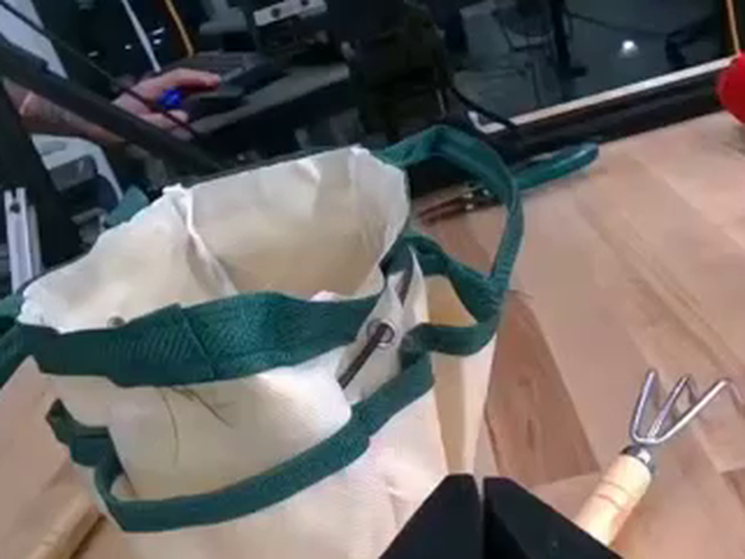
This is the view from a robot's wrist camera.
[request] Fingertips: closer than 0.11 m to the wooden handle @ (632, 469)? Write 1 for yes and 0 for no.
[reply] 0
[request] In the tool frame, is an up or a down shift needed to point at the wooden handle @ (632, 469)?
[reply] down
